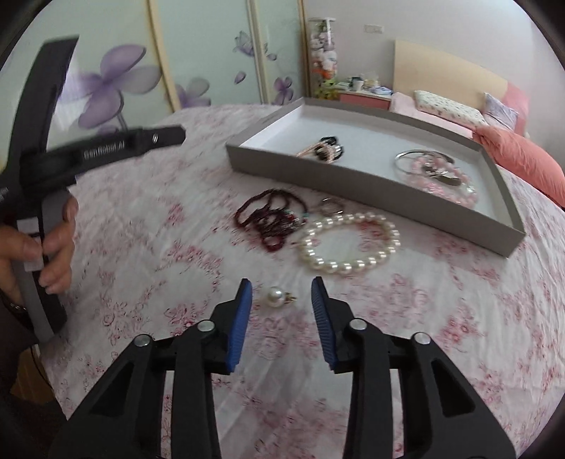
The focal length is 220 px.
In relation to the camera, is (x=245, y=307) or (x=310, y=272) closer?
(x=245, y=307)

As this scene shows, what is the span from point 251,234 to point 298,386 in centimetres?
11.9

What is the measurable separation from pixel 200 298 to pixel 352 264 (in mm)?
109

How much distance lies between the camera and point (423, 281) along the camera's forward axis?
0.131 m

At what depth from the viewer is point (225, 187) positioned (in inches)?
8.84

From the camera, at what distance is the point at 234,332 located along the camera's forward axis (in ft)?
0.246

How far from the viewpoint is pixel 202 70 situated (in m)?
0.891

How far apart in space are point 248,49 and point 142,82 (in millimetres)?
845

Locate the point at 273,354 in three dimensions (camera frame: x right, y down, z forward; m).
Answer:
(-0.005, 0.073, 0.112)

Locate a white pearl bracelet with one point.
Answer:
(348, 244)

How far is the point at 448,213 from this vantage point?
0.140m

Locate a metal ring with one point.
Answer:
(330, 207)

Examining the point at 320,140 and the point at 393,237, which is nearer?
the point at 393,237

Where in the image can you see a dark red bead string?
(270, 221)

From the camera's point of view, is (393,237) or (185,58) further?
(185,58)

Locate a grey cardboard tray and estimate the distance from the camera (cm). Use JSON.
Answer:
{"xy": [353, 173], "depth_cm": 16.8}

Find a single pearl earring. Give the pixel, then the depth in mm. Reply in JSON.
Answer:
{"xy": [279, 296], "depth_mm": 131}

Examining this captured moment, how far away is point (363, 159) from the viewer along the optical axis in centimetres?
23.9

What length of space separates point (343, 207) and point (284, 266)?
3.04 inches

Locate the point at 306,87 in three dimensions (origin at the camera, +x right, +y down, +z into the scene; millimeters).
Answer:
(258, -1493, 1936)

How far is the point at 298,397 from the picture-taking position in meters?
0.093

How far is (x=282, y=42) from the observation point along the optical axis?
1.314 metres
